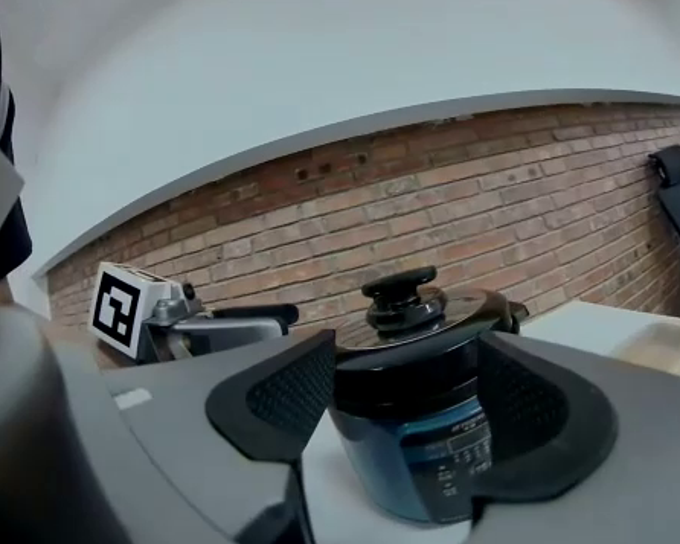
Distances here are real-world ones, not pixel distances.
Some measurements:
dist point (221, 133) to point (276, 310): 635 millimeters.
farther from viewpoint point (473, 381) vs point (221, 133): Point (221, 133).
point (578, 200) camera distance: 476 millimeters.
